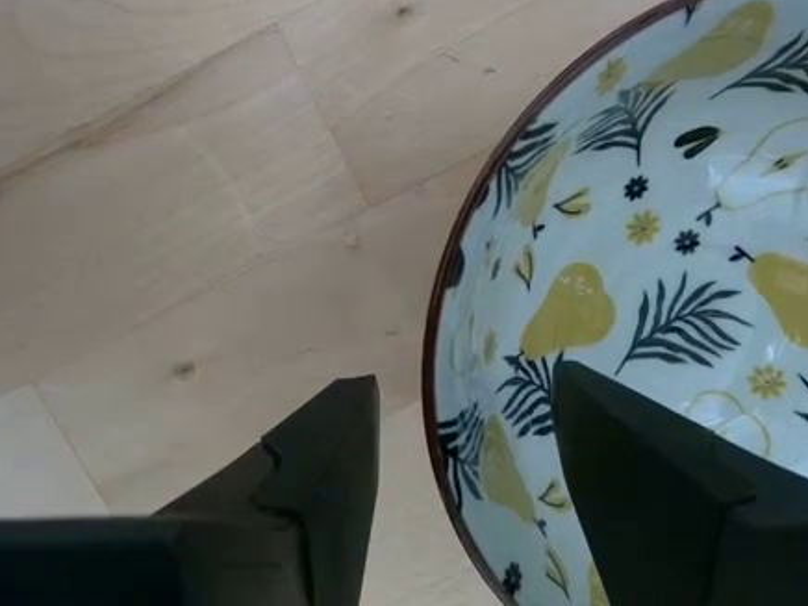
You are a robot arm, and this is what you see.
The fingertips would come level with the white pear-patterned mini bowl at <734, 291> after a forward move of 0.033 m.
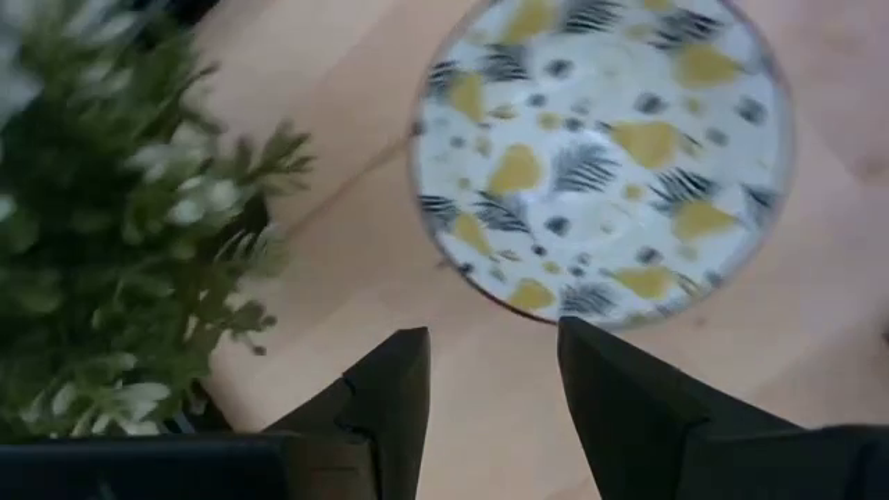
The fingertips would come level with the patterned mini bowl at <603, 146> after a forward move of 0.100 m.
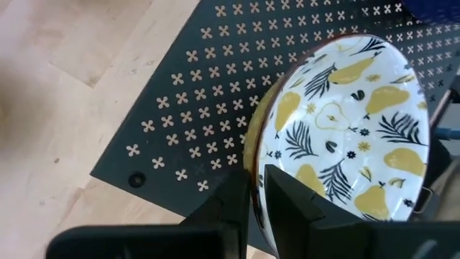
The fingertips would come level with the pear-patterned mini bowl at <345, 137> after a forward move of 0.046 m.
